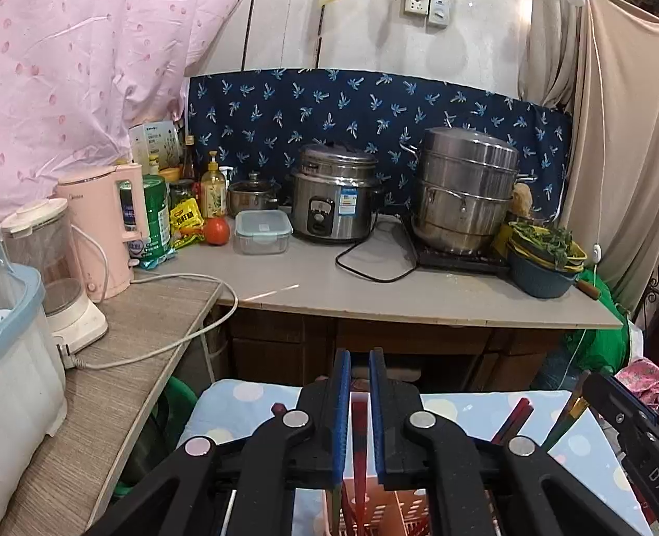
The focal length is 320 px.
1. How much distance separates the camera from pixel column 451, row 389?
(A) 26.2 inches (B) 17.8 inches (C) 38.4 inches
(C)
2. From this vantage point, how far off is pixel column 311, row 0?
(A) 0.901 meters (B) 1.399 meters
(A)
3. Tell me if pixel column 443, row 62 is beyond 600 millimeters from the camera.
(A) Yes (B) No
(A)
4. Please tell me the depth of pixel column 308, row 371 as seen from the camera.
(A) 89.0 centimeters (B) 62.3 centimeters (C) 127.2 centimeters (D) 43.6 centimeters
(A)
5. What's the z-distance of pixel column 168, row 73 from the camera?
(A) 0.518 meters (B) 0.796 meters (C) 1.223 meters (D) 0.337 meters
(B)
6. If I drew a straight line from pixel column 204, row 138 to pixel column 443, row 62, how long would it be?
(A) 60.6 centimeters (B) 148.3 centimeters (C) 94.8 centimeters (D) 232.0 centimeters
(C)
